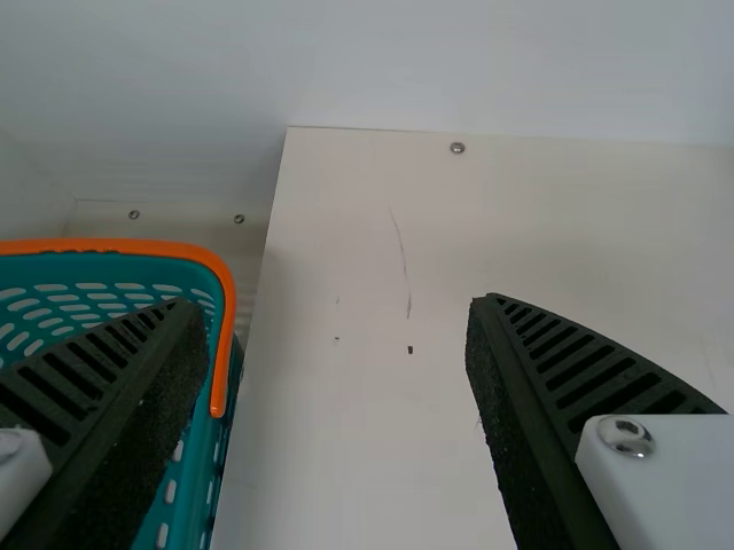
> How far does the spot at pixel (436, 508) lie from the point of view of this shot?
The spot at pixel (436, 508) sits about 11.8 in away.
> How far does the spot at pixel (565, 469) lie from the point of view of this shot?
The spot at pixel (565, 469) sits about 2.6 in away.
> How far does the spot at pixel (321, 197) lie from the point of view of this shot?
The spot at pixel (321, 197) sits about 16.2 in away.
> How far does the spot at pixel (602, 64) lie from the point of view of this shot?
The spot at pixel (602, 64) sits about 14.4 in away.
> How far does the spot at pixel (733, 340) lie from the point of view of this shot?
The spot at pixel (733, 340) sits about 13.8 in away.
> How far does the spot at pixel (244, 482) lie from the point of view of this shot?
The spot at pixel (244, 482) sits about 12.1 in away.
